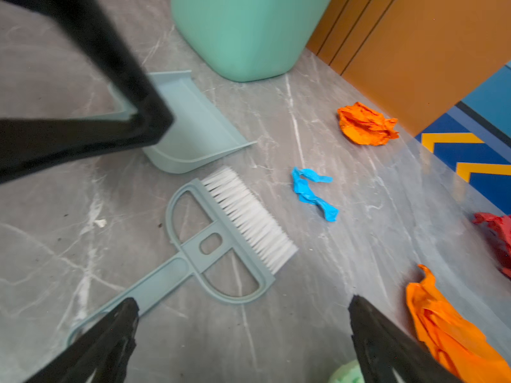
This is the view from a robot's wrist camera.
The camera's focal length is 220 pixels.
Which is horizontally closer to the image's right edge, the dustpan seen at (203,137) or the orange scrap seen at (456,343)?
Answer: the orange scrap
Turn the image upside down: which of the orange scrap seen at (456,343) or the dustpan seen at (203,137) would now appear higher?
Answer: the orange scrap
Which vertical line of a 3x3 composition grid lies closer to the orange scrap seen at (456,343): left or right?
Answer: right
